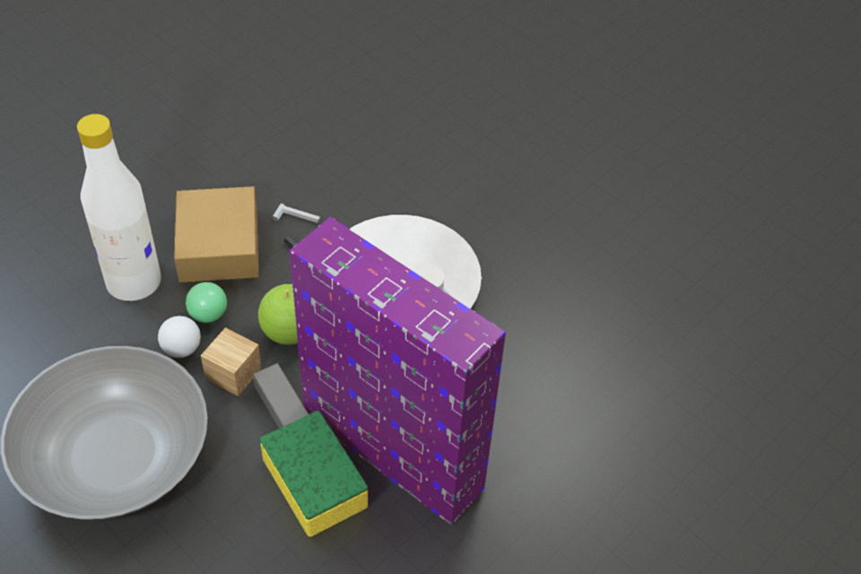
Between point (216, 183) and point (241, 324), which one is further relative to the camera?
point (216, 183)

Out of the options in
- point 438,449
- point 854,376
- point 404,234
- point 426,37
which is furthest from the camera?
point 426,37

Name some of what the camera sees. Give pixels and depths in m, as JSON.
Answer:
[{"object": "box", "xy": [216, 234], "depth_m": 1.288}, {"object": "bottle", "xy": [117, 215], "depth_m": 1.175}]

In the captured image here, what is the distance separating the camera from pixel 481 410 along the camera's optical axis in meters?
1.005

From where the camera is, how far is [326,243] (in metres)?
1.000

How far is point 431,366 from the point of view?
954 mm

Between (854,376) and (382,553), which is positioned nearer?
(382,553)

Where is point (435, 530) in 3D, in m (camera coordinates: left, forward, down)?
(-0.005, 1.118, 0.231)

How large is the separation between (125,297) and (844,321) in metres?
0.784

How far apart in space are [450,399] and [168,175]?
586 mm

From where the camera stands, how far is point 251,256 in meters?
1.275

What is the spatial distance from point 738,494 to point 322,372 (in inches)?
16.68

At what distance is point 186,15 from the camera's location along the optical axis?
1.585m

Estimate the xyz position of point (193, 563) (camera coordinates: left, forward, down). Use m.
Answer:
(0.219, 1.088, 0.255)

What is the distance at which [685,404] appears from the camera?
121.6 cm

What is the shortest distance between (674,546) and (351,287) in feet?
1.346

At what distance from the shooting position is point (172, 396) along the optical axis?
1.176m

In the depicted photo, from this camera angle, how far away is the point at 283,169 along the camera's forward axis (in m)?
1.410
